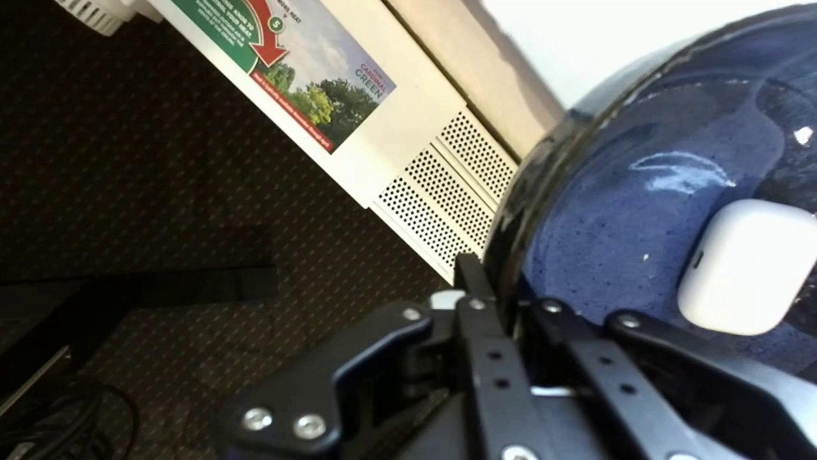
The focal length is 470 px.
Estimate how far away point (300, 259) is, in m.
1.035
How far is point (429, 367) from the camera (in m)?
0.123
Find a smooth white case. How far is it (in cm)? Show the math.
Location: (738, 289)
Edge pixels: (716, 330), (782, 204)
Size in pixels = sqrt((782 - 716)^2 + (330 - 204)^2) = 142 px
Physical size ≈ 5.6 cm
Depth = focal length * physical size / size in pixels = 470 * 5.6 / 142 = 18.5 cm
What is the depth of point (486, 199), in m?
0.432
